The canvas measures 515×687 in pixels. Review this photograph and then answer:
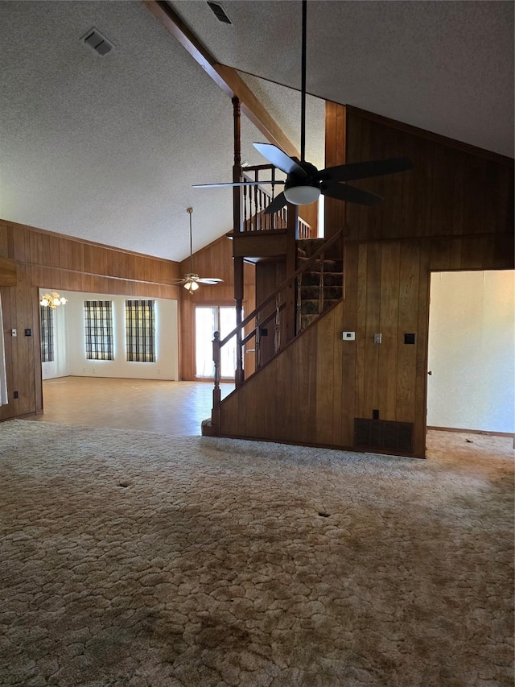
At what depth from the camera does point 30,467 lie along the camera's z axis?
4.23m

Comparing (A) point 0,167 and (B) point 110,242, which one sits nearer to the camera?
(A) point 0,167

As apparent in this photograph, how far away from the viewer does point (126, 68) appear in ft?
13.7

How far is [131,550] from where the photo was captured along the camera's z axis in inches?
105

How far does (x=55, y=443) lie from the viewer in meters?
5.08

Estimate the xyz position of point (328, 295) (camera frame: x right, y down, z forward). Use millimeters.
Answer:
(935, -623, 5168)

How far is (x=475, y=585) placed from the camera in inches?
91.0

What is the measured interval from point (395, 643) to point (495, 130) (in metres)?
3.94

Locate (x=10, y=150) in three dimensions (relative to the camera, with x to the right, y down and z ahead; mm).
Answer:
(-2963, -2313, 4715)

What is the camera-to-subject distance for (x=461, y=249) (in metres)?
4.17

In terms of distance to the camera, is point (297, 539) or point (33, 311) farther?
point (33, 311)

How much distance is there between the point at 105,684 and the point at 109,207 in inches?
256

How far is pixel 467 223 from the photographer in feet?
13.5

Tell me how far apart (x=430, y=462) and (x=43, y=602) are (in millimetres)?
3741

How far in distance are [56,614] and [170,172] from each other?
6.01 metres

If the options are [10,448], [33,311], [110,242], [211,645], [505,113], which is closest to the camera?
[211,645]

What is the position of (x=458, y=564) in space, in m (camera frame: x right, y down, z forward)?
(1.27, 1.40, 2.50)

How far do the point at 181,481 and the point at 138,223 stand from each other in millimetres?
5493

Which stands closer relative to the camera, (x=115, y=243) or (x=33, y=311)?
(x=33, y=311)

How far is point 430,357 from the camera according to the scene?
18.1 feet

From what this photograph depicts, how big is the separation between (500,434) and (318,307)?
119 inches

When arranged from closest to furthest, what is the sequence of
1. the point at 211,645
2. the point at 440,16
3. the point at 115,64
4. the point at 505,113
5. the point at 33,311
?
the point at 211,645, the point at 440,16, the point at 505,113, the point at 115,64, the point at 33,311

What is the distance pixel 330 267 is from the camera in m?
5.48
